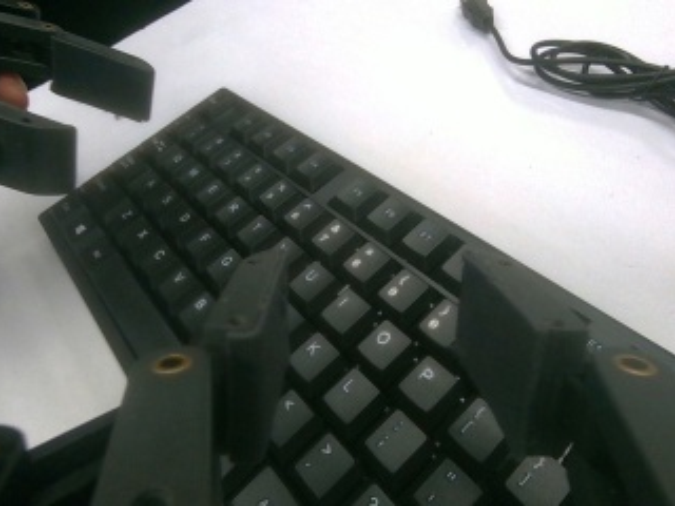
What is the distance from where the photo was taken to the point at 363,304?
159 millimetres

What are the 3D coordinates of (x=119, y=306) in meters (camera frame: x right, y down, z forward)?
(-0.090, 0.022, 0.188)

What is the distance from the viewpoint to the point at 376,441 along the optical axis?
0.430 feet

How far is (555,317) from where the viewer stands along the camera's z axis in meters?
0.073

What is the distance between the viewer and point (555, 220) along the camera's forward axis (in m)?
0.191

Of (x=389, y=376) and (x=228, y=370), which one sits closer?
(x=228, y=370)

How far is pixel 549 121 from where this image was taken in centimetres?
22.8

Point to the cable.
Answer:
(657, 72)

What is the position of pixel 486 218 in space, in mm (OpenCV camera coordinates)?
(64, -15, 200)

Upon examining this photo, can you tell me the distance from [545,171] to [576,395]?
0.532ft

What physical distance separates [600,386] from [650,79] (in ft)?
0.682

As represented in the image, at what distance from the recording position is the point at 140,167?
240 mm

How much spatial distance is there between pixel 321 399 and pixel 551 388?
0.084 metres

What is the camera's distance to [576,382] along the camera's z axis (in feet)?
0.228

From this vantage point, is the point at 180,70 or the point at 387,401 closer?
the point at 387,401

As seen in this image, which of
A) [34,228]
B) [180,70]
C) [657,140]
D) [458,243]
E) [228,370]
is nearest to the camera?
[228,370]

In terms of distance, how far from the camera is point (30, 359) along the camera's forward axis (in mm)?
202

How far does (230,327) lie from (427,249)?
0.355 ft
